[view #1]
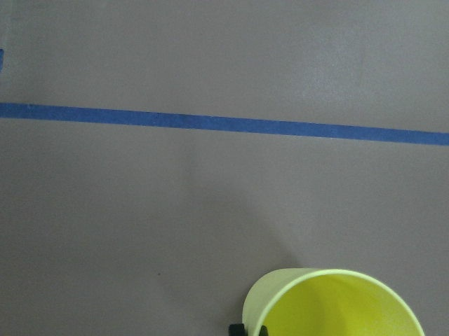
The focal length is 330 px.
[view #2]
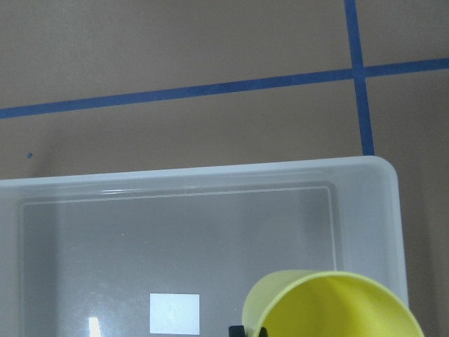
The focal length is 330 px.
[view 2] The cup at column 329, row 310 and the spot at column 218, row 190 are thirteen centimetres apart.
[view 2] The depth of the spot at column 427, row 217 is twenty-eight centimetres.
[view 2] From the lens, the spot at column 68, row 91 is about thirty-two centimetres away.
